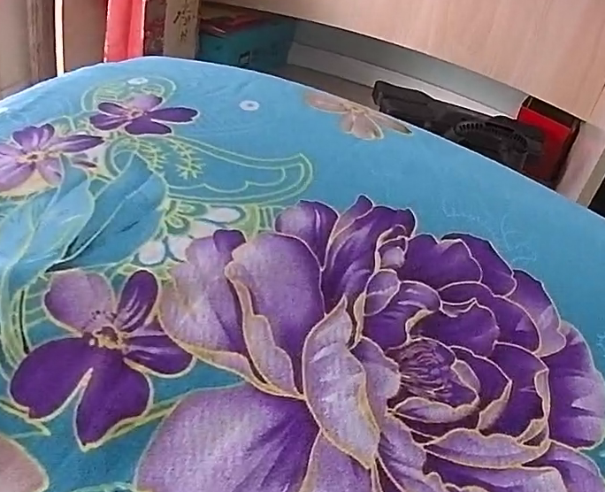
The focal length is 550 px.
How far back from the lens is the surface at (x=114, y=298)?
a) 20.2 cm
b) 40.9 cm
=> a
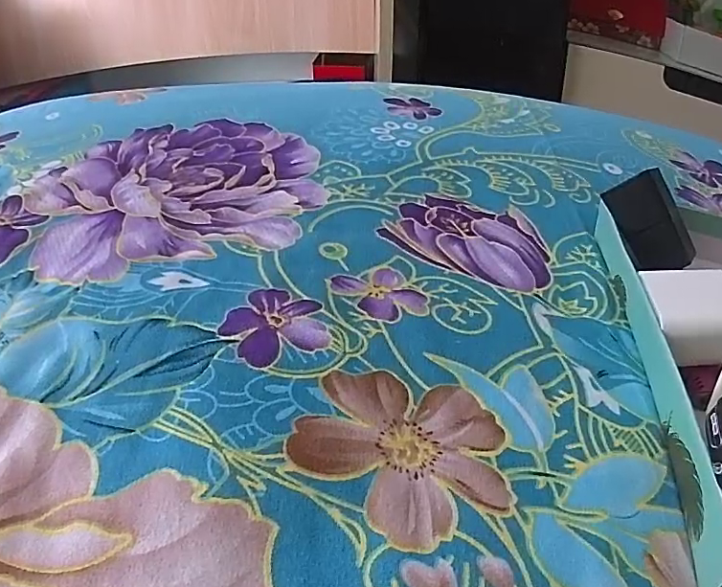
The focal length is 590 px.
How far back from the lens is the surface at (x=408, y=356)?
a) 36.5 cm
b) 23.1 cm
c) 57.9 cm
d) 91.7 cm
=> b
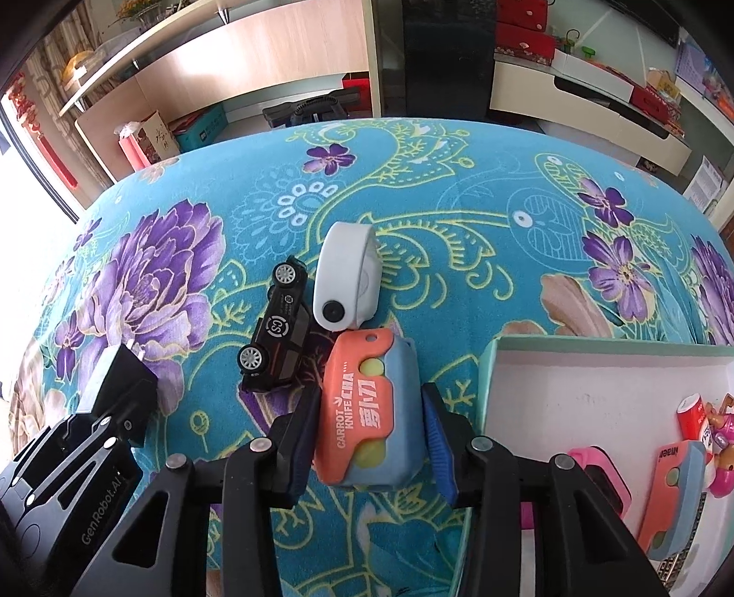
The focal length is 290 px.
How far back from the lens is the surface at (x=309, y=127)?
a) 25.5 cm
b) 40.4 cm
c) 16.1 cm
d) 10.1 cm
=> a
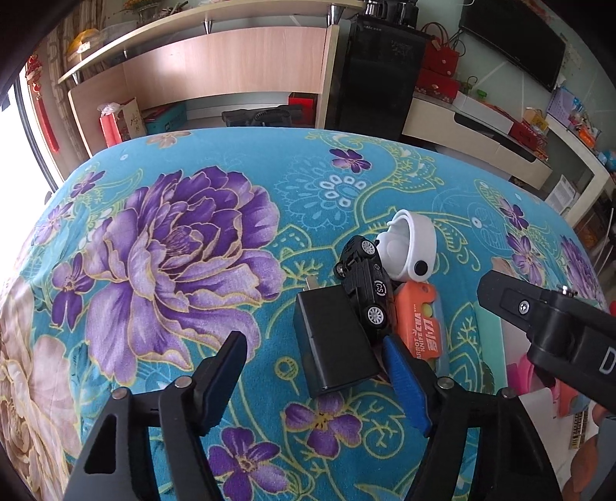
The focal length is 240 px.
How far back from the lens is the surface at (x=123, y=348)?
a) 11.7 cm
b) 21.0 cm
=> a
